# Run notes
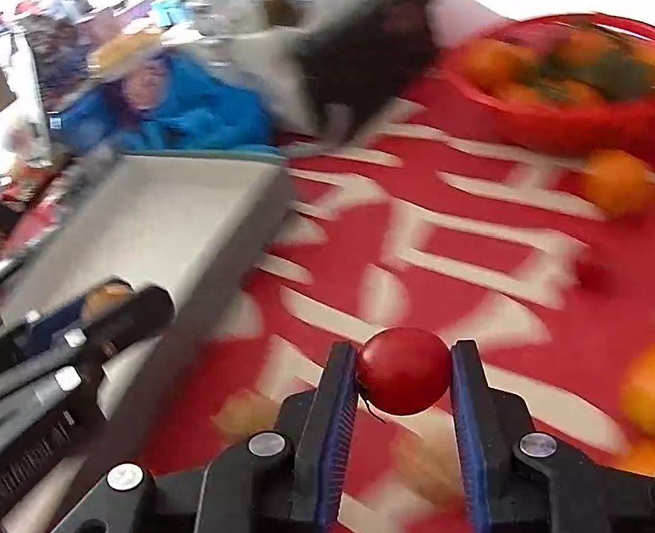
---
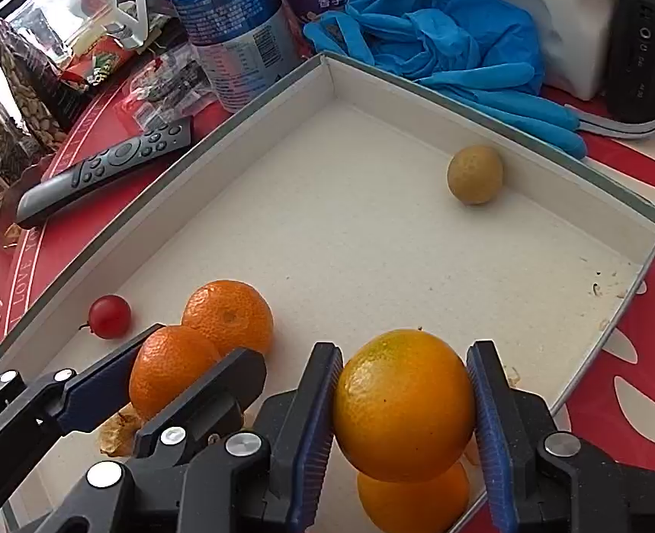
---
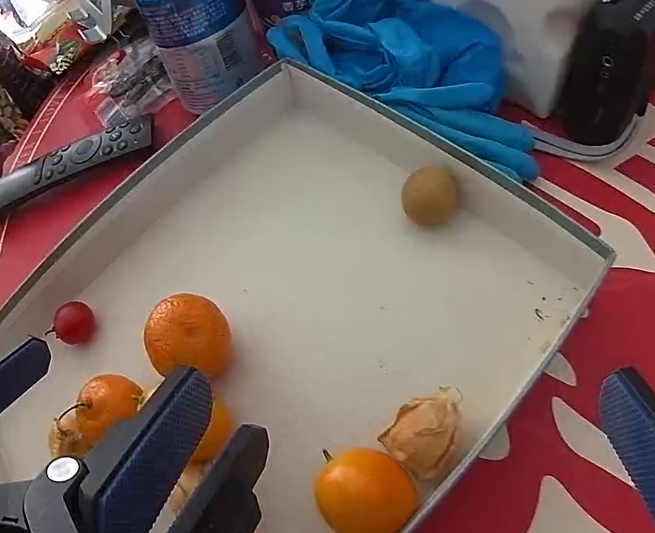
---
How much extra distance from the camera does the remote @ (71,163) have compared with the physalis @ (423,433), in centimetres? 13.2
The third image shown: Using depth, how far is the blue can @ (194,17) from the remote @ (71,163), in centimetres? 13.3
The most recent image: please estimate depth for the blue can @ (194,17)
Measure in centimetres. 23.4
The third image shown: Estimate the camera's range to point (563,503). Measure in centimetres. 15.1
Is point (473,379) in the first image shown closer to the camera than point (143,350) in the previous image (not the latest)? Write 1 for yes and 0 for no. 1
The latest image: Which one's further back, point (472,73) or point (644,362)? point (472,73)
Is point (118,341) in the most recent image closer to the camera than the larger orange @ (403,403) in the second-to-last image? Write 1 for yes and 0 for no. 0
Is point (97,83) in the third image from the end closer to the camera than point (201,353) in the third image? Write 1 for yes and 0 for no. 0
